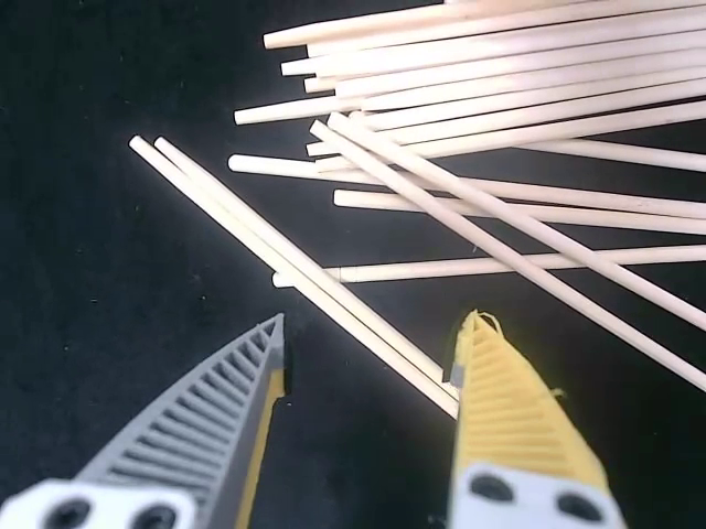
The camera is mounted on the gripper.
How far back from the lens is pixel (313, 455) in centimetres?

about 19.6 cm

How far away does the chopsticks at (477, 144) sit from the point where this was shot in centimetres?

about 17.7 cm

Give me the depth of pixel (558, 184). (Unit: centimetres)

about 18.1 cm

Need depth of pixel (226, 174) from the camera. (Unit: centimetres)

about 18.2 cm

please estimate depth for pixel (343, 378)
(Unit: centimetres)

about 19.2 cm

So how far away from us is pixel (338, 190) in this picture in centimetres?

about 18.2 cm

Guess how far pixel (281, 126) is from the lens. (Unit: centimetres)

about 18.0 cm

